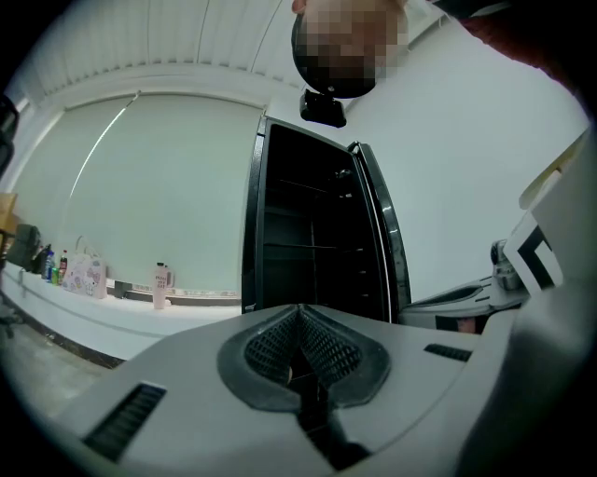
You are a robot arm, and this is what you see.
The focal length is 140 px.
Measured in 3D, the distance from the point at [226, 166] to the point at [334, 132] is 48 in.
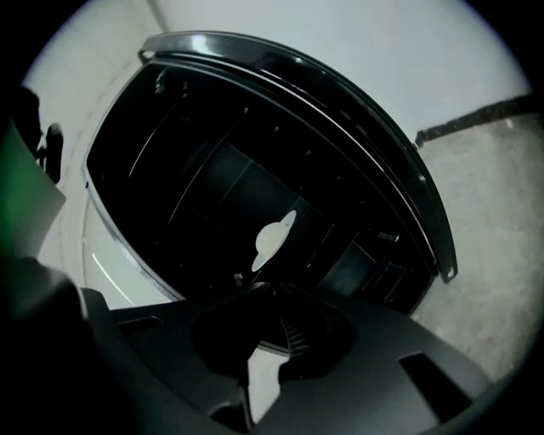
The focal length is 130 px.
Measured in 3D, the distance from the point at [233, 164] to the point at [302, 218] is 14 in.
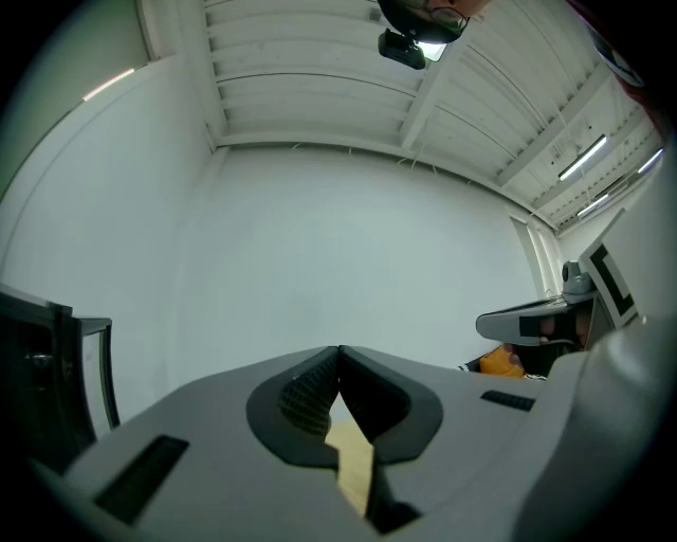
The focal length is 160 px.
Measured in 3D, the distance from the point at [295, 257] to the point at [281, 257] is 4 in.
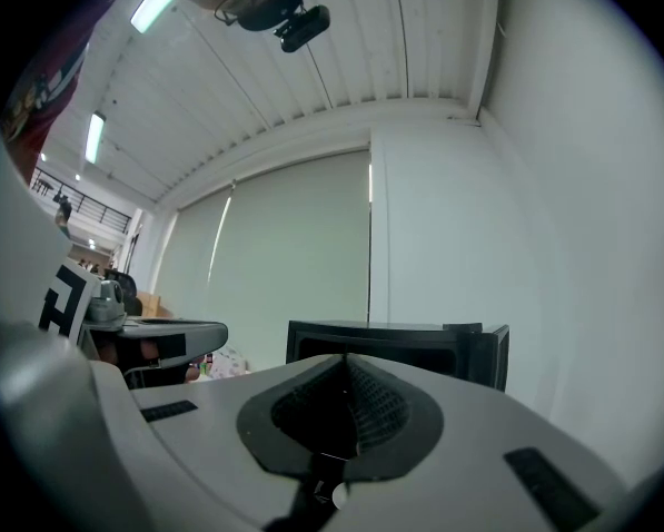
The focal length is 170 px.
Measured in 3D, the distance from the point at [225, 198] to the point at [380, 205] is 85 in.
